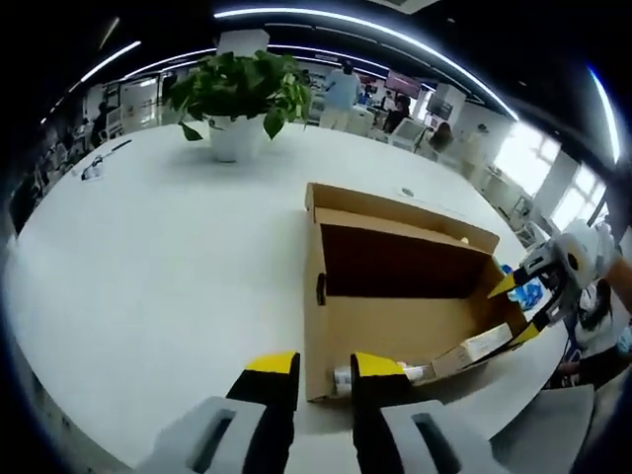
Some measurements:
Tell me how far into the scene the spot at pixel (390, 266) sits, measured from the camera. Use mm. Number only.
250
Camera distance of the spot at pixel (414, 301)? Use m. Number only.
0.275
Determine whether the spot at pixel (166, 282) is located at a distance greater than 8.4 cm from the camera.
Yes
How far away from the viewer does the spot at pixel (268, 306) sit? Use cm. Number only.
22.6
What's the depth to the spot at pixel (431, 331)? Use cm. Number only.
24.6
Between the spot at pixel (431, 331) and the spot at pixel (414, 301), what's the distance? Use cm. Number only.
5.0
